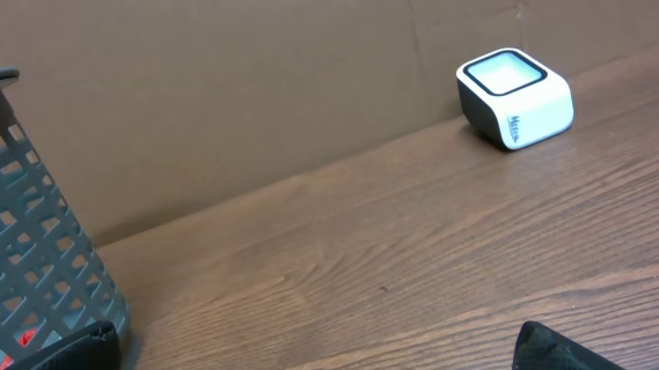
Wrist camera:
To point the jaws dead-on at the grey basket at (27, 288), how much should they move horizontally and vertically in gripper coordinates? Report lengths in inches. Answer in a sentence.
You'd move 8.0 inches to the left and 3.8 inches down.
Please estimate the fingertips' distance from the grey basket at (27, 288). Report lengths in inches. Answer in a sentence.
It measures 10.5 inches.
